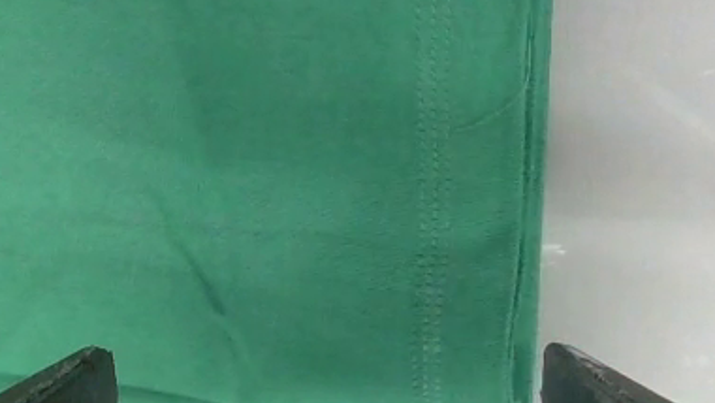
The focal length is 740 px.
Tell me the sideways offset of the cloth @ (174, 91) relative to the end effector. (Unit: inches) left by 1.5 inches
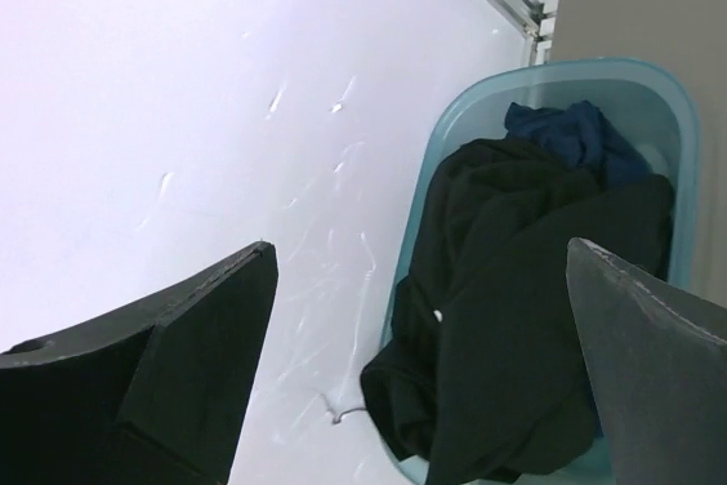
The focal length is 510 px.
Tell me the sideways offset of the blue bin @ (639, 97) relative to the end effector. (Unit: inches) right by 6.8 inches
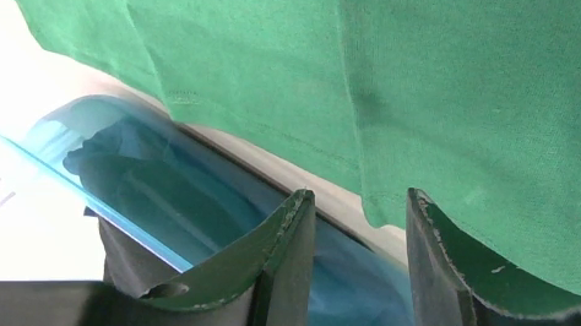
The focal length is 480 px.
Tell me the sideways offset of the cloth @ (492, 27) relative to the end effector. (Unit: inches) right by 1.4 inches
